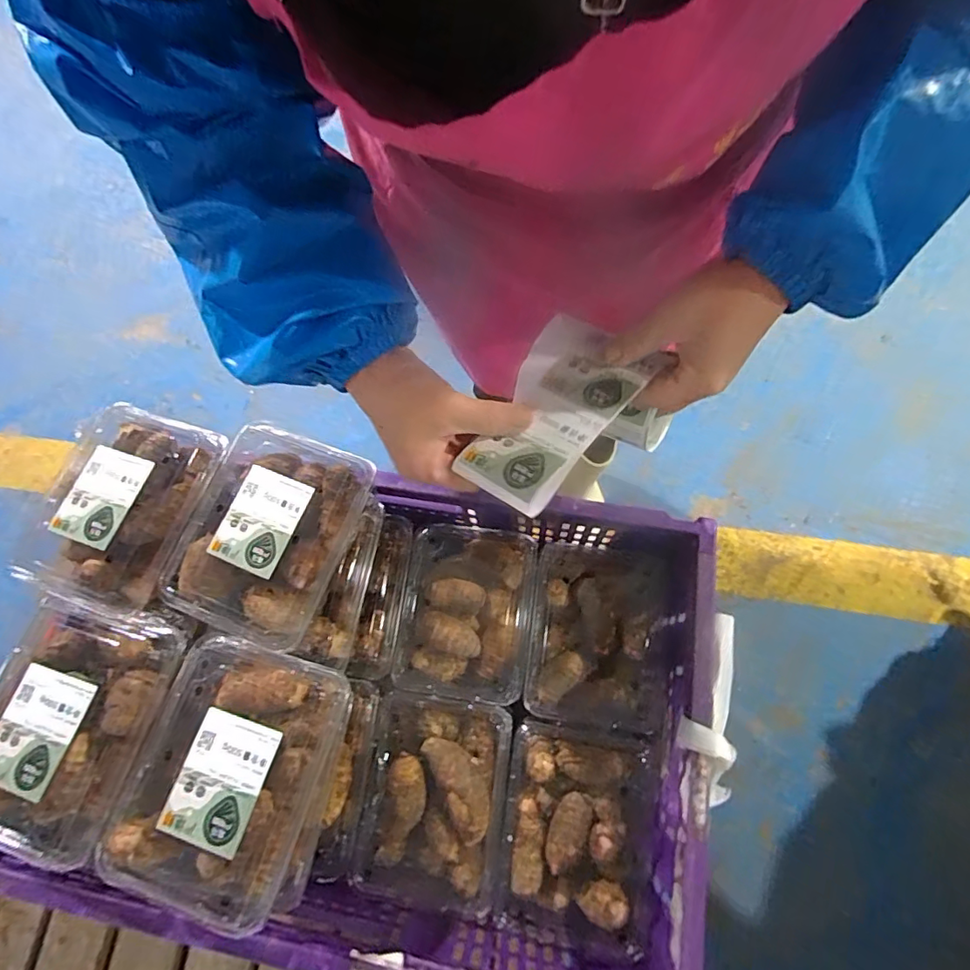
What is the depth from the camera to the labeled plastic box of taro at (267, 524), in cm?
44.2
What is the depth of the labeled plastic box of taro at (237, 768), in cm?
39.6
